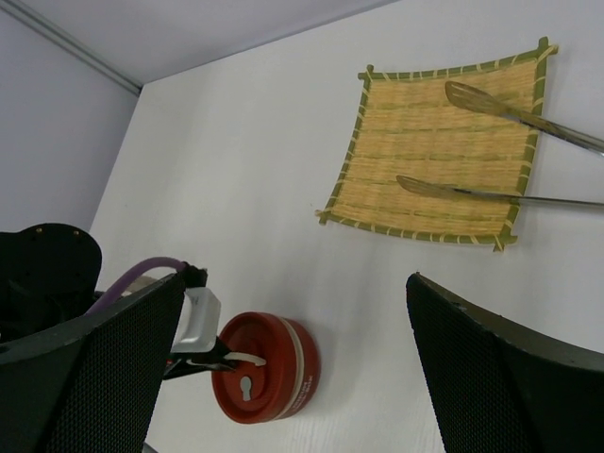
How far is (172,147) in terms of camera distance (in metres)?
0.769

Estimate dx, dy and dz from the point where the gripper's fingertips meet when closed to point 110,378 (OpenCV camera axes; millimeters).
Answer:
(-44, 17, -57)

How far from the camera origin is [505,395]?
0.259 ft

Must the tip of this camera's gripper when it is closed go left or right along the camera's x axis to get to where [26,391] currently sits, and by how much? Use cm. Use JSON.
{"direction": "left", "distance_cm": 4.4}

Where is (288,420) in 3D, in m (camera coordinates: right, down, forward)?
(-0.016, 0.219, 0.422)

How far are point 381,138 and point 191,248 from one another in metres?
0.360

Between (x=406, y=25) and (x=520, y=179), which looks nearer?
(x=520, y=179)

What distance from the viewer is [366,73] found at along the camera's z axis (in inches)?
18.90

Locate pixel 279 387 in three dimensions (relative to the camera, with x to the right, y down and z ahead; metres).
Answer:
(-0.022, 0.157, 0.368)

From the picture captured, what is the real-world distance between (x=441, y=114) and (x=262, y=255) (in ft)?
0.957

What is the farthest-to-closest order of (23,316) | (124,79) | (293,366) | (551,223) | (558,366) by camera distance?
(124,79)
(293,366)
(551,223)
(23,316)
(558,366)

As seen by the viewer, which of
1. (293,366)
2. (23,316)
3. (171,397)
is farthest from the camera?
(171,397)

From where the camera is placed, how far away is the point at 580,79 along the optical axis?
35.4 cm

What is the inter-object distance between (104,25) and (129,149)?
265 mm

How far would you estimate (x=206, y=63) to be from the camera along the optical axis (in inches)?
32.24

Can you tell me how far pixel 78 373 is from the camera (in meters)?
0.078

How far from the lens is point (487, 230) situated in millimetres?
347

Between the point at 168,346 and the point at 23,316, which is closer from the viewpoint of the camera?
the point at 168,346

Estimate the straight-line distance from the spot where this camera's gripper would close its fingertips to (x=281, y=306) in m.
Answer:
0.339

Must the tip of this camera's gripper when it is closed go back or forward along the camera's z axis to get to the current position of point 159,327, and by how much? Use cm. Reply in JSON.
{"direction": "back", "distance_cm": 2.6}

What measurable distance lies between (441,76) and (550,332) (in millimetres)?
301

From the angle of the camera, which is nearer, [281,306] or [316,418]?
[316,418]

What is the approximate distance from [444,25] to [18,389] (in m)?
0.546

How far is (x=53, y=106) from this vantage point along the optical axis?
2.822ft

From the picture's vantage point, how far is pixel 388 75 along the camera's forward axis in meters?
0.471

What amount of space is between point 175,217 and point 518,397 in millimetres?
670

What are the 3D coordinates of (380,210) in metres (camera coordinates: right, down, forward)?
(0.091, -0.022, 0.428)
